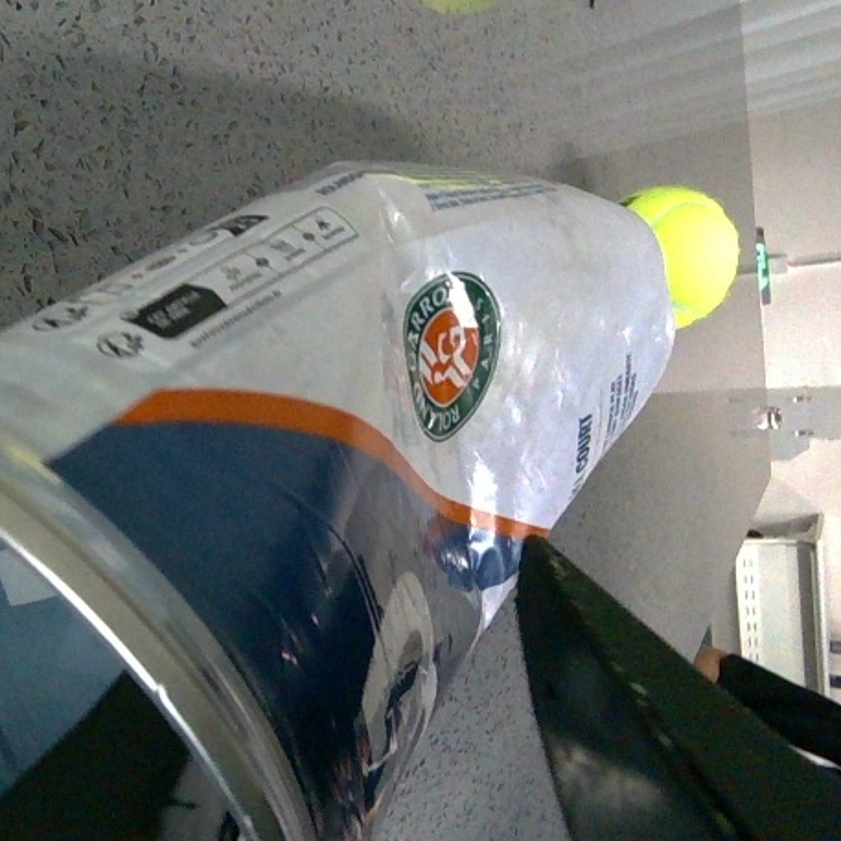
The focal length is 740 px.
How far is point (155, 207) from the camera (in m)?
0.14
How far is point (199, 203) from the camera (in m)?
0.15
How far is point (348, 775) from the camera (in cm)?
7.8
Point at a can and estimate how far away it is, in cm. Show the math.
Location: (376, 367)
Opposite edges: (154, 255), (406, 760)
Span in the image = sqrt((406 - 154)**2 + (760 - 255)**2) = 564 px
Real span ~ 7.2 cm
Distance = focal length * real span / span in the image = 740 * 7.2 / 564 = 9.4 cm
